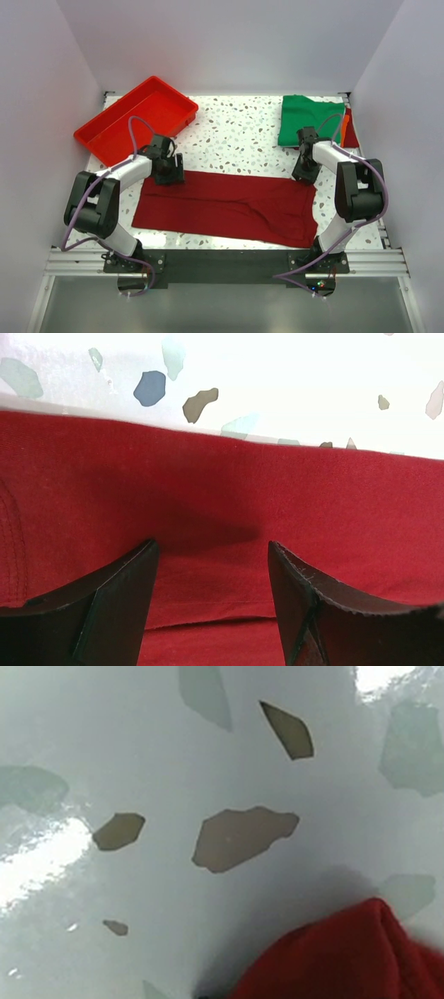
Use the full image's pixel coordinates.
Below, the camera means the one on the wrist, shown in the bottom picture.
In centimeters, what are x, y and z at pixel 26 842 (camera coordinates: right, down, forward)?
(-3.6, 0.2, 12.9)

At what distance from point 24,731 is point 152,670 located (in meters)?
0.024

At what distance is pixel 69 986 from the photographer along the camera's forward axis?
14.4 centimetres

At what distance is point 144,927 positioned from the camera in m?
0.138

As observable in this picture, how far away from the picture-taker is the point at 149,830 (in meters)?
0.129

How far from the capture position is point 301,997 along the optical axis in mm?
139

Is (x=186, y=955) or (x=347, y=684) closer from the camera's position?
(x=347, y=684)

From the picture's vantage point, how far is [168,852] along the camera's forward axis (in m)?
0.131

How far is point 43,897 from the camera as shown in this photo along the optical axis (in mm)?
134

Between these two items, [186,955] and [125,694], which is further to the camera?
[186,955]

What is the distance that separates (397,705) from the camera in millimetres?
120

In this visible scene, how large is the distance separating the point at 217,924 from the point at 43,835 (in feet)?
0.124

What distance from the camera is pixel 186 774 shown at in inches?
4.90

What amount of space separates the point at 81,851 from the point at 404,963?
69mm

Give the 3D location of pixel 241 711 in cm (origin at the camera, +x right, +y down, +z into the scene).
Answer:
(0.4, -2.0, 12.0)
